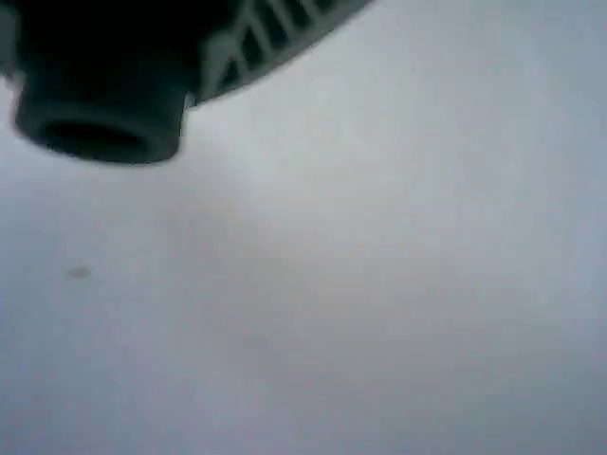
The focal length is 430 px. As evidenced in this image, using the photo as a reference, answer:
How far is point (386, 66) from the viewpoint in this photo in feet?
0.467

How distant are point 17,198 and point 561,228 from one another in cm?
20.7

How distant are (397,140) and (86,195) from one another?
0.119m

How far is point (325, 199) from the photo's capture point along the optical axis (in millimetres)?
161

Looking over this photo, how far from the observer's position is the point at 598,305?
0.173 meters

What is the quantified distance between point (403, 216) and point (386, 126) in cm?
3.5

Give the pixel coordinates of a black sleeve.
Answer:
(100, 113)

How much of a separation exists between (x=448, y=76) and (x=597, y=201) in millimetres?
72

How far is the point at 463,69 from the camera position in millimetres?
141

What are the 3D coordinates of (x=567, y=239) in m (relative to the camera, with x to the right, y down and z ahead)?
(0.101, 0.007, 0.162)

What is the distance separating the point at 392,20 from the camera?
13.7 centimetres

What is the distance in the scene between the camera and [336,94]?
0.146 meters

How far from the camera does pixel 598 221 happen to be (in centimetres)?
15.9

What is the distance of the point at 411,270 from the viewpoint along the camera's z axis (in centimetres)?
17.1

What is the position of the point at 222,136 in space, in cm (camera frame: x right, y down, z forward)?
(-2.7, -3.0, 15.4)
